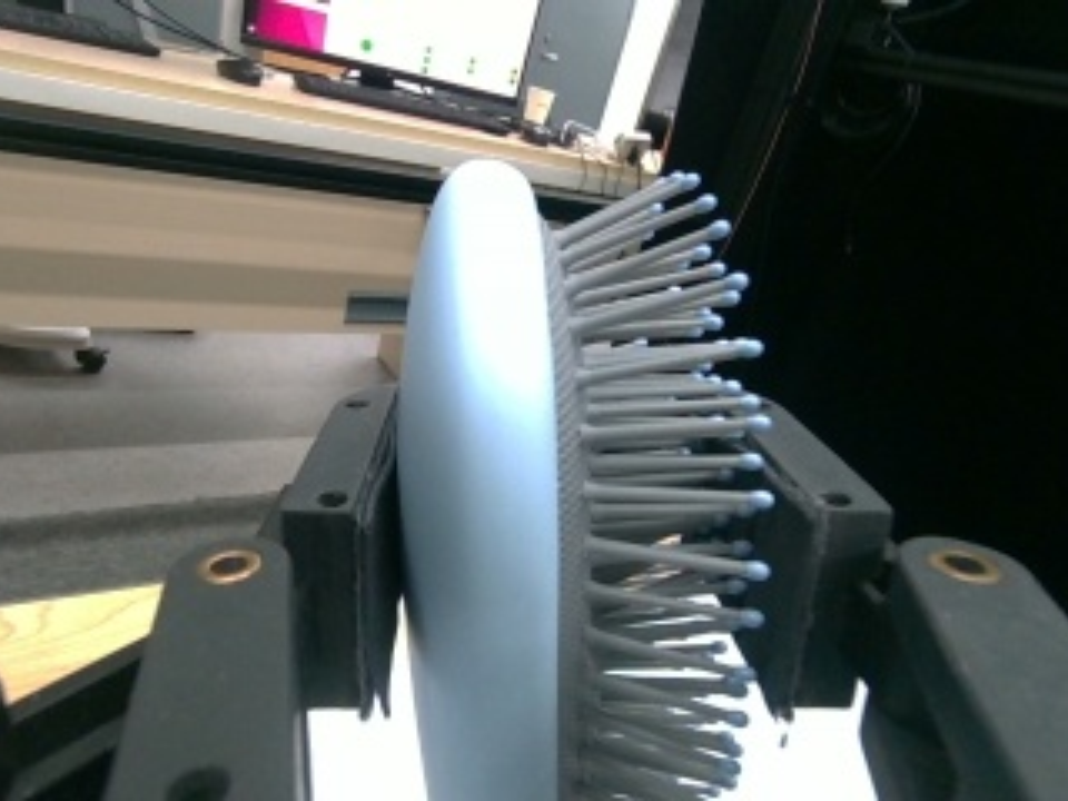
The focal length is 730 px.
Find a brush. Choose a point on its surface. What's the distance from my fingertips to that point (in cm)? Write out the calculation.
Where the fingertips would meet: pixel (540, 448), depth: about 11.4 cm
Brush: pixel (579, 422), depth: about 8.5 cm
Forward = object depth - fingertip depth = 8.5 - 11.4 = -2.9 cm
Right of the fingertips: about 0.2 cm
Down from the fingertips: about -0.5 cm
Distance = sqrt(forward^2 + right^2 + down^2) = sqrt((-2.9)^2 + 0.2^2 + (-0.5)^2) = 2.9 cm
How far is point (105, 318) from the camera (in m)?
1.233
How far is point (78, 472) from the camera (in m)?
1.380
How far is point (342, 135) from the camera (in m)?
1.213
